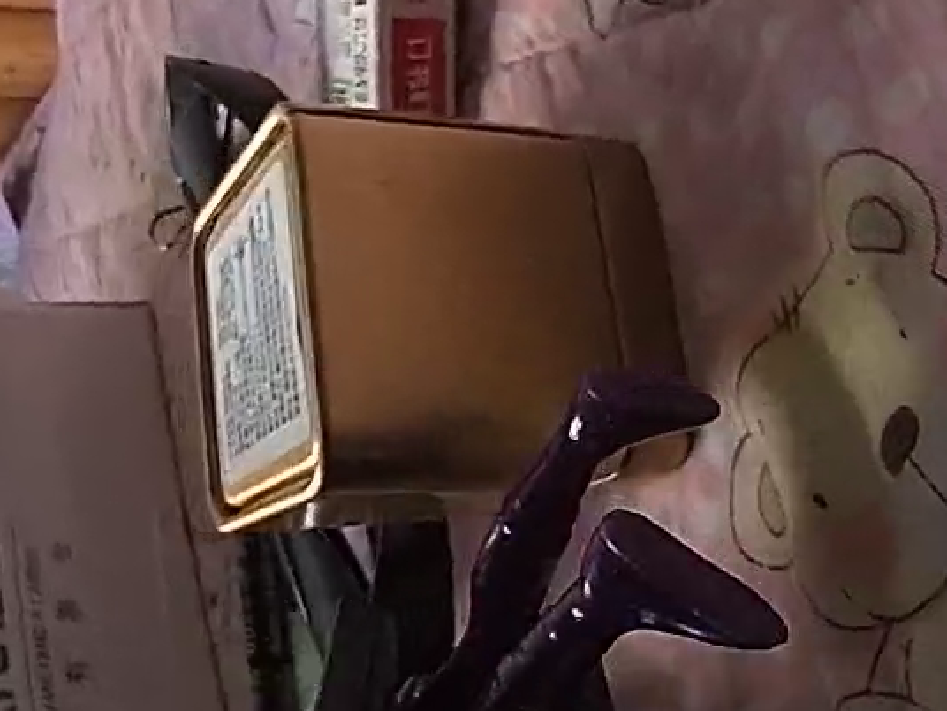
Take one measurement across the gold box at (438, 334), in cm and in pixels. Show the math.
Physical span ~ 4.6 cm
Edges: (421, 119), (451, 500)
Span in the image = sqrt((451 - 421)**2 + (500 - 119)**2) = 382 px
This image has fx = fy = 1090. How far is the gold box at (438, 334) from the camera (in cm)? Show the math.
Distance from the camera = focal length * physical span / span in the image = 1090 * 4.6 / 382 = 13.1 cm
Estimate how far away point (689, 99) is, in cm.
13.0
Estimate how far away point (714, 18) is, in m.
0.126
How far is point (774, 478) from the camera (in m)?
0.119
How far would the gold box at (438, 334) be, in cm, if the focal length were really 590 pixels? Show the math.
Distance from the camera = focal length * physical span / span in the image = 590 * 4.6 / 382 = 7.1 cm
